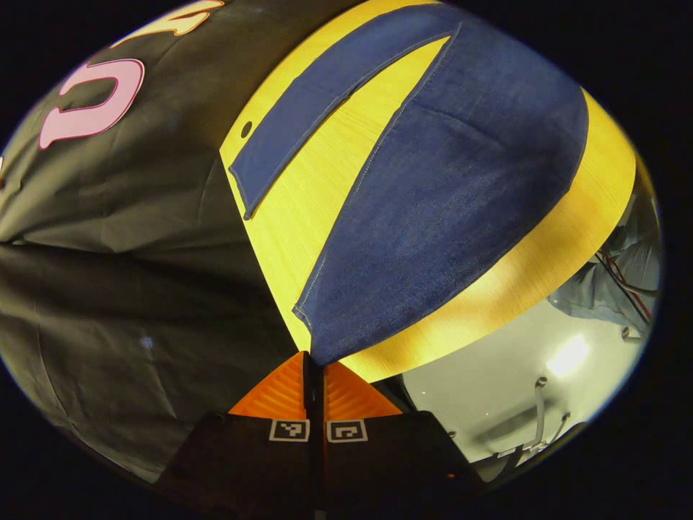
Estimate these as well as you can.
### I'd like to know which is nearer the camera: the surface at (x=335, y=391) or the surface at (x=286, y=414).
From the camera's viewpoint, the closer of the surface at (x=335, y=391) and the surface at (x=286, y=414) is the surface at (x=286, y=414).

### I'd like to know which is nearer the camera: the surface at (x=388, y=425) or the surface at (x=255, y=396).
From the camera's viewpoint, the closer of the surface at (x=388, y=425) and the surface at (x=255, y=396) is the surface at (x=388, y=425).

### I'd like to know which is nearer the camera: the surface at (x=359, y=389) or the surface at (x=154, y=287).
From the camera's viewpoint, the closer of the surface at (x=359, y=389) and the surface at (x=154, y=287) is the surface at (x=359, y=389).

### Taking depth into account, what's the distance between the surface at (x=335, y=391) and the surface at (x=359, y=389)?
The real-world distance between the surface at (x=335, y=391) and the surface at (x=359, y=389) is approximately 0.4 in.

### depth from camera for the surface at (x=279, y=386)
The range from the camera to the surface at (x=279, y=386) is 3.5 in.

